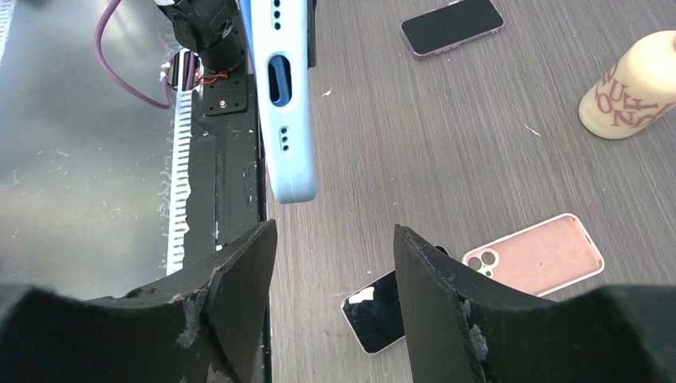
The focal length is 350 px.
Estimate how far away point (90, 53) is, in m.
0.598
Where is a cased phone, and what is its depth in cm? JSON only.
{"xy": [277, 16], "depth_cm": 7.6}
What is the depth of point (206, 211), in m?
0.477
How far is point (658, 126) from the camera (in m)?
0.449
